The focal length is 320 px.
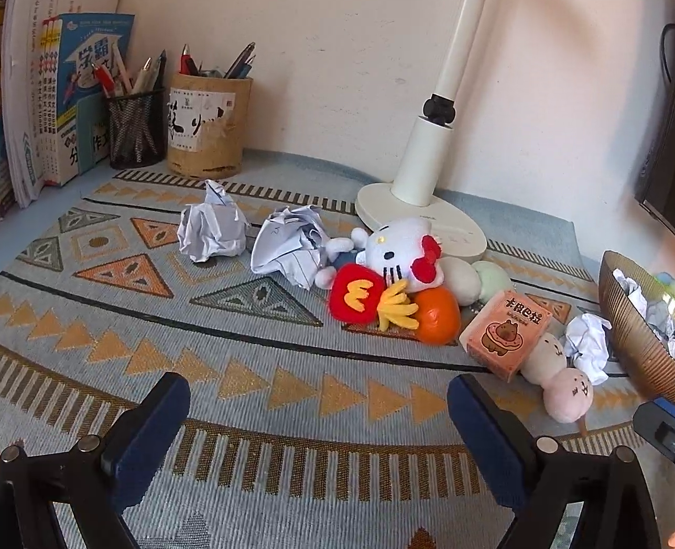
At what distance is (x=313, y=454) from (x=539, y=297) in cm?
30.1

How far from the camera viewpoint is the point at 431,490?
0.130 meters

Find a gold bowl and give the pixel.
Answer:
(644, 348)

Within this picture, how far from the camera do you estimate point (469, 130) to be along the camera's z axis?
38.5 centimetres

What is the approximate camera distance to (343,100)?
1.209 feet

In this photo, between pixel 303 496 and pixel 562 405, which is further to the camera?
pixel 562 405

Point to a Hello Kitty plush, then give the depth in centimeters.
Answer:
(398, 251), 19.8 centimeters

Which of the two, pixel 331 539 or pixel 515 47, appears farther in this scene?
pixel 515 47

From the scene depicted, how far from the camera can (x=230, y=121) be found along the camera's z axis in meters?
0.308

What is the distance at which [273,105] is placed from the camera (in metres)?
0.370

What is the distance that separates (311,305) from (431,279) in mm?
82

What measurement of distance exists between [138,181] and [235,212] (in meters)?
0.188

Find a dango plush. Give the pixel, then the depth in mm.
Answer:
(560, 377), 178 mm

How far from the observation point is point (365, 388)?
0.174 meters

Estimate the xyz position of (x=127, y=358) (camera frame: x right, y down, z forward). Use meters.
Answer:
(-0.115, 0.046, 0.146)

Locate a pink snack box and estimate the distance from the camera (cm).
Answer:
(505, 335), 19.3 cm

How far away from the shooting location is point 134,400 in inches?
5.08

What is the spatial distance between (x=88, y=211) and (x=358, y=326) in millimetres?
274

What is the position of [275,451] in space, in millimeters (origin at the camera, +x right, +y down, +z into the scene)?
(-28, 82, 132)

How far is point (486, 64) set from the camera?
32.7 centimetres

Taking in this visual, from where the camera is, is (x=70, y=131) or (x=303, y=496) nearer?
(x=303, y=496)
